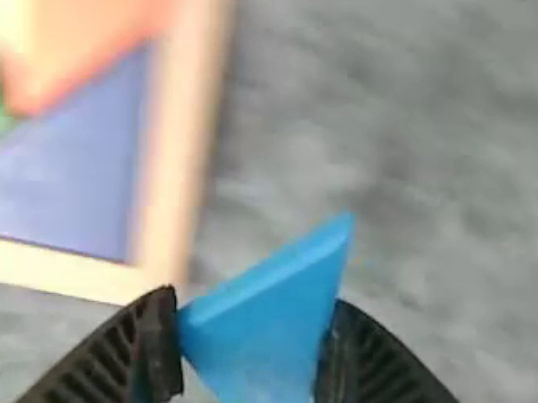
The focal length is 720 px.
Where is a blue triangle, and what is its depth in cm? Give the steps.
Pixel: (250, 335)
Endpoints: (181, 313), (318, 346)
Size in pixels = sqrt((318 - 181)^2 + (346 - 313)^2) = 141 px
Physical size: about 2.3 cm
Depth = focal length * physical size / size in pixels = 720 * 2.3 / 141 = 11.7 cm
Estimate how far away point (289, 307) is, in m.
0.115
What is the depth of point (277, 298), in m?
0.114
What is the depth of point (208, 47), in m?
0.137
